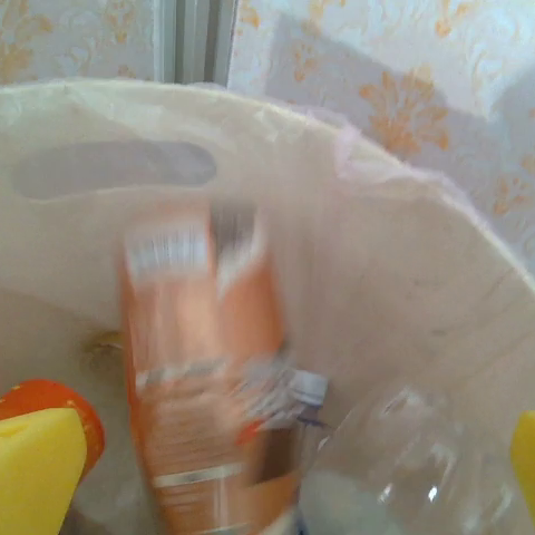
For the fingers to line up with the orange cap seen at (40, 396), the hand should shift 4.8 in left.
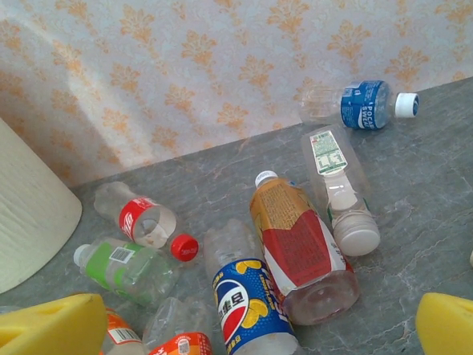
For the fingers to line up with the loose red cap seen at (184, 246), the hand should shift 3.4 in left.
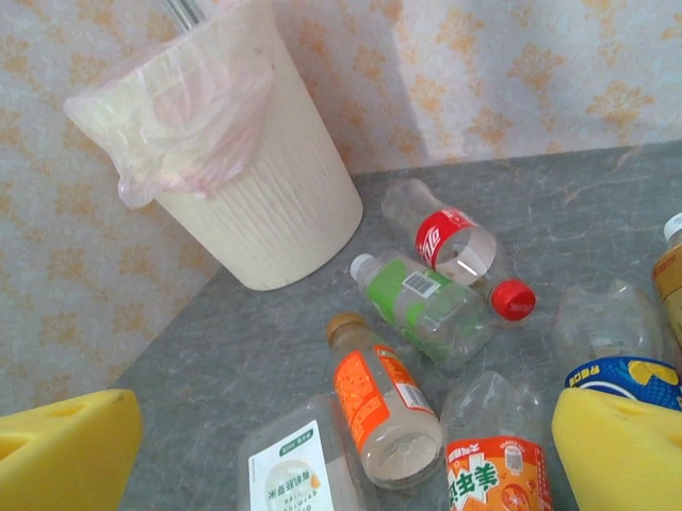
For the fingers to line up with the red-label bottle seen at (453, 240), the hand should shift 3.7 in right.
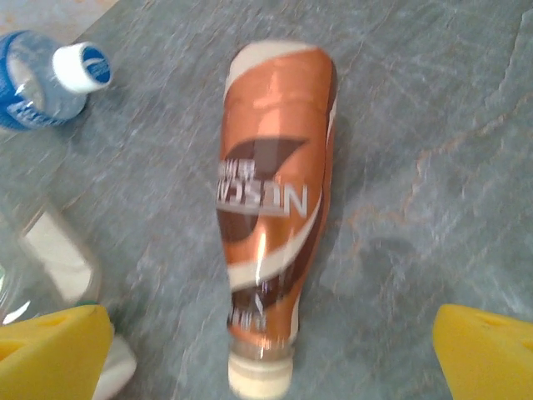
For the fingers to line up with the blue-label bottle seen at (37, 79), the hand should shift 6.1 in left.
